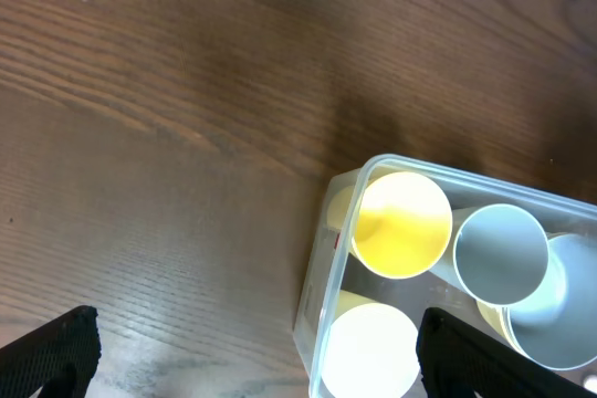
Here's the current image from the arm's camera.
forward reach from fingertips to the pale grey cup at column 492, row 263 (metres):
0.17
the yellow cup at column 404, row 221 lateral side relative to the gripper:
right
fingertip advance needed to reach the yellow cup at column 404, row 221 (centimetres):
19
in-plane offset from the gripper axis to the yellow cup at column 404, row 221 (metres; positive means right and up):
0.13, -0.08
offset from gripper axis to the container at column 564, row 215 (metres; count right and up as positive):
0.24, -0.06
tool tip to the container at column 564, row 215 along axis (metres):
0.17
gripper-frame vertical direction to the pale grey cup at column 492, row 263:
down
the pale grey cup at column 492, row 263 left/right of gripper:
right
